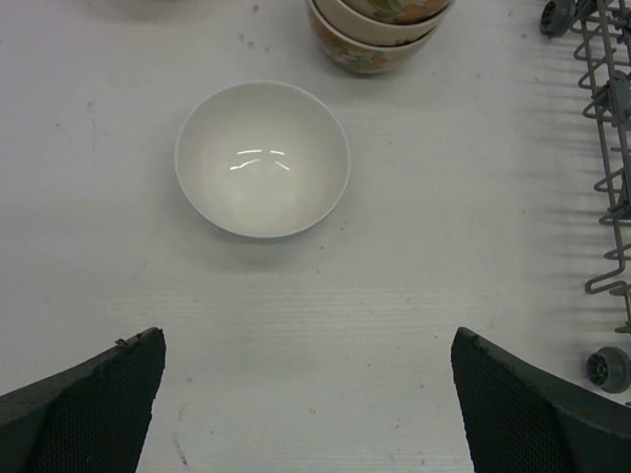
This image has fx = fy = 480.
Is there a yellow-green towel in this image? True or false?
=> False.
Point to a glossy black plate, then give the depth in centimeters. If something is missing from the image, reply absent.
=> absent
Depth of the lone white bowl from the viewer in centimeters? If something is missing from the image, reply absent.
=> 38.5cm.
